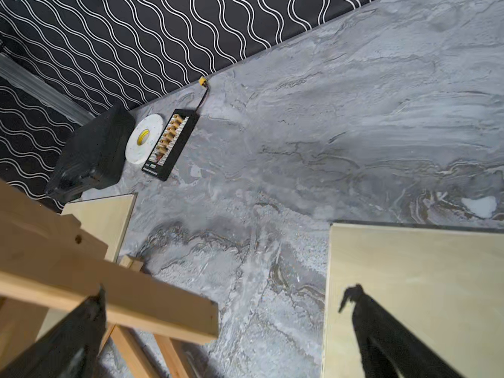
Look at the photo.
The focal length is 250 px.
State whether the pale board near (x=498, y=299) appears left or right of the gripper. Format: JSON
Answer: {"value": "right"}
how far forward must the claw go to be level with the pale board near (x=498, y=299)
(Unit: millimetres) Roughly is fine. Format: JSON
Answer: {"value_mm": 67}
